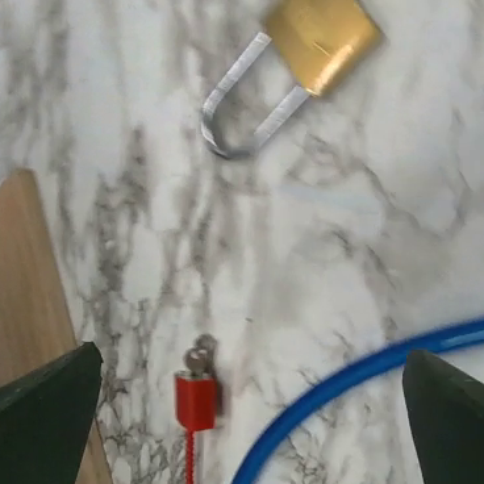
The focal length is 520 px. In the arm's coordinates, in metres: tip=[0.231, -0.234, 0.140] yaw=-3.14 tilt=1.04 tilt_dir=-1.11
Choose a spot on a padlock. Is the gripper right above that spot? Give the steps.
Padlock: at (320, 29)
Going straight down, the gripper lands at: (413, 339)
Error right in the image ≈ -0.039 m
Error up in the image ≈ 0.153 m
Image right, in the arm's axes = (cos(yaw), sin(yaw)) = (cos(-3.14), sin(-3.14)) = (-1.000, -0.002)
Image up, in the arm's axes = (-sin(yaw), cos(yaw)) = (0.002, -1.000)
Move = error right · image right + error up · image up = -0.039 · (-1.000, -0.002) + 0.153 · (0.002, -1.000) = (0.039, -0.153) m
Target = tip + move = (0.231, -0.234) + (0.039, -0.153) = (0.270, -0.387) m
Length of the move = √(0.039² + (-0.153)²) = 0.158 m
Lined up (within 0.02 m)? 0.158 ≥ 0.02, so no
